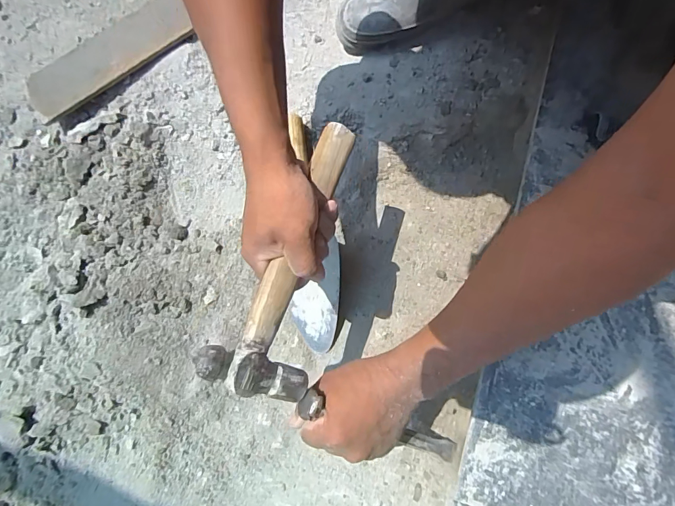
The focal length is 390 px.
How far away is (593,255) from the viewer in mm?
234

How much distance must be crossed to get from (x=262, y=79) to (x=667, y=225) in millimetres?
286

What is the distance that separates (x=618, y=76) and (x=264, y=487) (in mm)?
636

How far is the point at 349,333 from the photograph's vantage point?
508 millimetres

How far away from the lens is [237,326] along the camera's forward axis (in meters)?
0.50

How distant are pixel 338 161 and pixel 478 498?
1.127 feet

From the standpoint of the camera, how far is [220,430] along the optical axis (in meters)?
0.48

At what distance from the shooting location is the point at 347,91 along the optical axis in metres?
0.55

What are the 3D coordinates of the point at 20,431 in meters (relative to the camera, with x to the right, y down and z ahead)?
(-0.373, 0.210, 0.462)

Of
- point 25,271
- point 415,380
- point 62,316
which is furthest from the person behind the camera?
point 25,271

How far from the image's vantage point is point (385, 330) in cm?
50.5

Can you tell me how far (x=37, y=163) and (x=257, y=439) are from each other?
52.3cm

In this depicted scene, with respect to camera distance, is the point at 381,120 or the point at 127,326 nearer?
the point at 127,326

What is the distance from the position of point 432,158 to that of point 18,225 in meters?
0.61

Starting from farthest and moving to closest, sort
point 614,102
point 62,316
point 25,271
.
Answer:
1. point 25,271
2. point 62,316
3. point 614,102

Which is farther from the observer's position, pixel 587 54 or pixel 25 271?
pixel 25 271

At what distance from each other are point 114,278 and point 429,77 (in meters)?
0.48

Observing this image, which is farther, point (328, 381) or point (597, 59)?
point (597, 59)

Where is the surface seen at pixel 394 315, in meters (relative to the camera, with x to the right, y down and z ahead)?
(0.074, 0.081, 0.509)

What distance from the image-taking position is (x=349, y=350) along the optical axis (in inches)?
19.82

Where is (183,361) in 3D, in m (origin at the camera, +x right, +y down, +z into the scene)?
(-0.191, 0.135, 0.489)

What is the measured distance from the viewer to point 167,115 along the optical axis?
58.1 cm

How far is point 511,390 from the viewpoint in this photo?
0.39 meters
